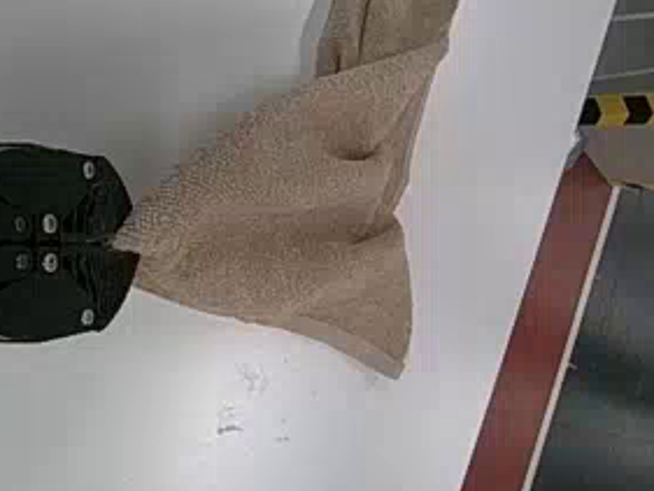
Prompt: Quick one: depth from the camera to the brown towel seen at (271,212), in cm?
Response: Approximately 29.9 centimetres.

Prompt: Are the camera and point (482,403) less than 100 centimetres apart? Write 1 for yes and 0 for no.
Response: 1

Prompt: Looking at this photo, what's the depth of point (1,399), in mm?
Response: 225 millimetres.

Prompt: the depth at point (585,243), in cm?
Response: Maybe 270.7 centimetres.

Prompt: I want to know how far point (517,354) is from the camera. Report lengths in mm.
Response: That's 2375 millimetres.

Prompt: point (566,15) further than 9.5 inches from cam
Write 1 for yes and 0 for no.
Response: 1

